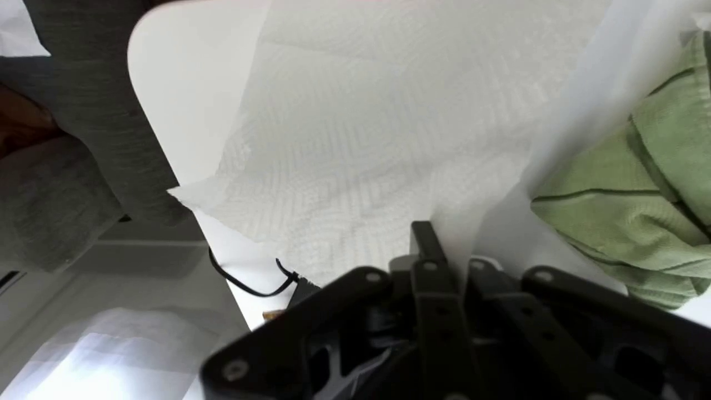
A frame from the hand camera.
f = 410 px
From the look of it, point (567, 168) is 340 millimeters from the camera.
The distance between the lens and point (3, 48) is 785 millimeters.
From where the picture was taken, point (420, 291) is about 109 millimeters away.
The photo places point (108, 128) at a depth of 864 millimeters.
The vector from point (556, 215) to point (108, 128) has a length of 885 millimeters.
